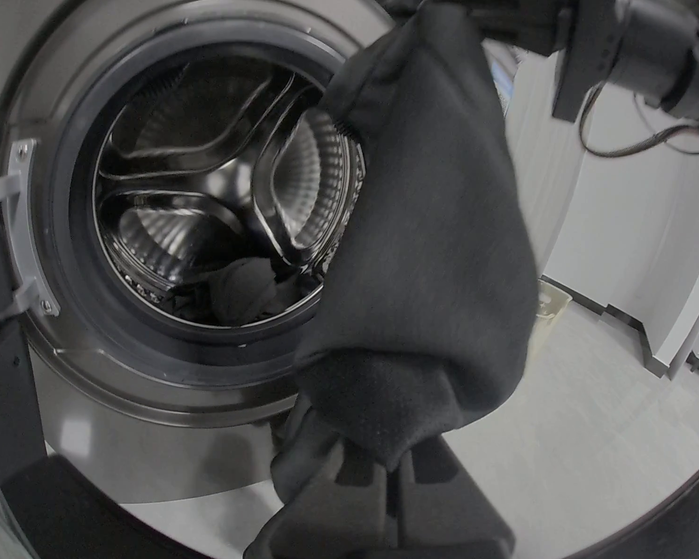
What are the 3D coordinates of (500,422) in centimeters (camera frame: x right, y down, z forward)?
(41.5, 42.1, 56.0)

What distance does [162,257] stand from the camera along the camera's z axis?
0.414m

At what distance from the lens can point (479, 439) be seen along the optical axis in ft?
1.675

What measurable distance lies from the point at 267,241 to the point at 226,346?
260mm

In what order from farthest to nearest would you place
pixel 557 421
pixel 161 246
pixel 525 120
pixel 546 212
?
pixel 546 212 → pixel 525 120 → pixel 557 421 → pixel 161 246

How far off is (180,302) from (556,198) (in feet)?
7.068

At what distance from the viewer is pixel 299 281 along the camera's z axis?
1.315 ft

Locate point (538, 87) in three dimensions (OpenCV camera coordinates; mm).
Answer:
(903, -952, 756)

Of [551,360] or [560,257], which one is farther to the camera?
[560,257]

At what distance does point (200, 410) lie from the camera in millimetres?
237

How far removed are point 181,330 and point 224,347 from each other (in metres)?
0.053

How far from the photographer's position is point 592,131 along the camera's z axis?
1.242 m

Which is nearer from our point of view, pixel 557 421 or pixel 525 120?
pixel 557 421

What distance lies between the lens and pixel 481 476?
16.55 inches

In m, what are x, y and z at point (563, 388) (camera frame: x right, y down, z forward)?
(0.809, 0.449, 0.686)

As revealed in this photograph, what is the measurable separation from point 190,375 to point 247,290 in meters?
0.122

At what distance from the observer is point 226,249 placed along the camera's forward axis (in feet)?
1.497

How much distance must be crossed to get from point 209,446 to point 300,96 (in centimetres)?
57.6

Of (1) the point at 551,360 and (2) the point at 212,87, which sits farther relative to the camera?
(1) the point at 551,360

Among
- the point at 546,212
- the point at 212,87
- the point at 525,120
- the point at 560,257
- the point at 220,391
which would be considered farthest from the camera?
the point at 560,257

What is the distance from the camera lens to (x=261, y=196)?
17.11 inches

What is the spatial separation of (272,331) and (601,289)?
249.9 cm

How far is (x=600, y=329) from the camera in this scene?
3.952 feet
